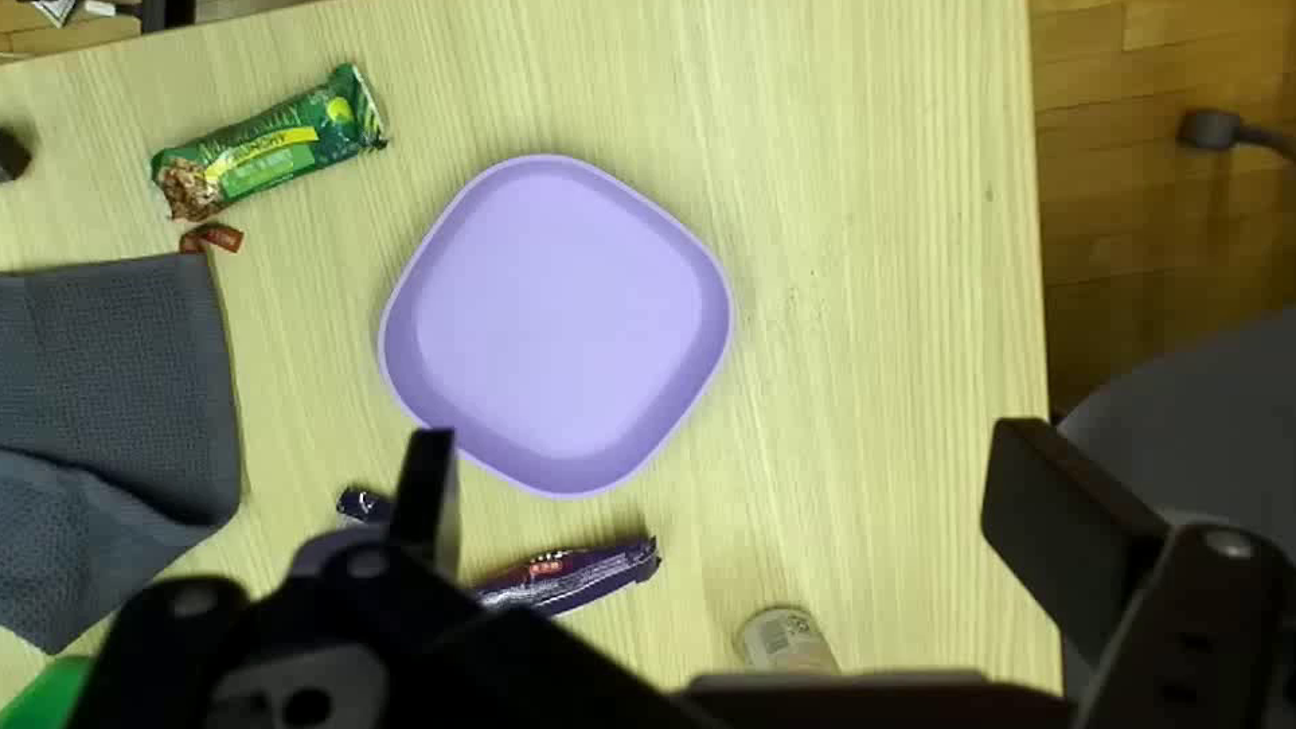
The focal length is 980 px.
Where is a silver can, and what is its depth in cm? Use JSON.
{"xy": [787, 643], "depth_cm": 61.0}
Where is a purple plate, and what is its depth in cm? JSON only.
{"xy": [557, 308], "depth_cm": 58.9}
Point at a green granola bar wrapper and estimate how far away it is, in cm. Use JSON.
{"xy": [268, 147], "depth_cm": 53.5}
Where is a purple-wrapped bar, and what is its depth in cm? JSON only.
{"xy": [574, 574], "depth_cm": 61.0}
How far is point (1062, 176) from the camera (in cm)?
129.7
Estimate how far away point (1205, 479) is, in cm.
86.5
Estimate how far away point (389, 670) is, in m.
0.103
